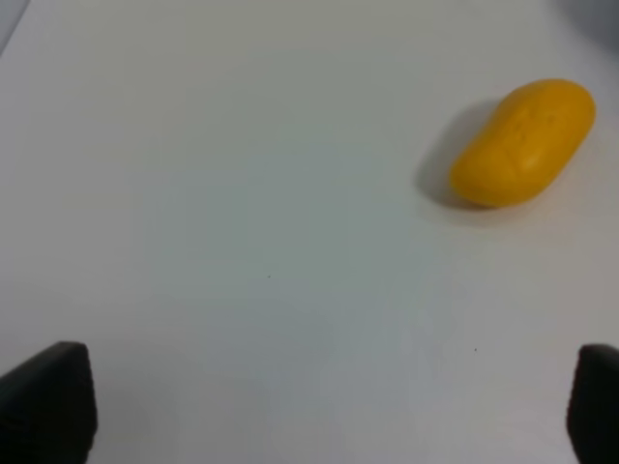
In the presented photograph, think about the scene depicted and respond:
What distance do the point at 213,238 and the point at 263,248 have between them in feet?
0.120

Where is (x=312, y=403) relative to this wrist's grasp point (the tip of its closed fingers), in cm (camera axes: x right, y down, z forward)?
(-0.5, 7.2, 23.4)

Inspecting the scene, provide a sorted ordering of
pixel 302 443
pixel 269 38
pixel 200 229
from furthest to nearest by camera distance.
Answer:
1. pixel 269 38
2. pixel 200 229
3. pixel 302 443

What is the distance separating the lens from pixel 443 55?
48.5cm

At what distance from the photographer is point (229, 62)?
485mm

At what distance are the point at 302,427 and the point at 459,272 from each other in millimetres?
150

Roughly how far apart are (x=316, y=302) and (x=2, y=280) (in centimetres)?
20.9

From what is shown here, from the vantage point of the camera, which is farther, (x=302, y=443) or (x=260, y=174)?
(x=260, y=174)

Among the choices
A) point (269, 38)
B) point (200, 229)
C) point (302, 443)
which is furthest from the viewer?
point (269, 38)

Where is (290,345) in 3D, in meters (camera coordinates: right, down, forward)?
(-0.016, 0.071, 0.377)

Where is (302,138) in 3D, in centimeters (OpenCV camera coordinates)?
(-1.0, -7.5, 45.4)

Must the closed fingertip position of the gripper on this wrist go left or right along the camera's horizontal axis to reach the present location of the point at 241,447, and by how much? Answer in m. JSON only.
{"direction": "left", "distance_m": 0.046}

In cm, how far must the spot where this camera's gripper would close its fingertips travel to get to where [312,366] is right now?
25.2

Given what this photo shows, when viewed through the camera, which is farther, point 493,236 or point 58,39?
point 58,39

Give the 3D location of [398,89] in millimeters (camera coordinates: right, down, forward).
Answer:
(67, -117, 471)

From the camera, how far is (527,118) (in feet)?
1.291

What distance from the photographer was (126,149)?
448mm

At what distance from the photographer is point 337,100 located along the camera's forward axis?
468 millimetres

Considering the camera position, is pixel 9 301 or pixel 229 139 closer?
pixel 9 301

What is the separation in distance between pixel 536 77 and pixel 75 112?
14.38 inches

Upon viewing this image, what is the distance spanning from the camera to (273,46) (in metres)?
0.492

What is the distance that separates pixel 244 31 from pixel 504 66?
0.713ft

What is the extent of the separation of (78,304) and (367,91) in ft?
0.876

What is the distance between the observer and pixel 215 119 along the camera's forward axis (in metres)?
0.461

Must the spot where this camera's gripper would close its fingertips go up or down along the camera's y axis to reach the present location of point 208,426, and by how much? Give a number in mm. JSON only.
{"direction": "down", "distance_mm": 83}

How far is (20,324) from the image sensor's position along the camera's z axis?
0.379m

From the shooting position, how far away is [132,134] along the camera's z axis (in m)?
0.455
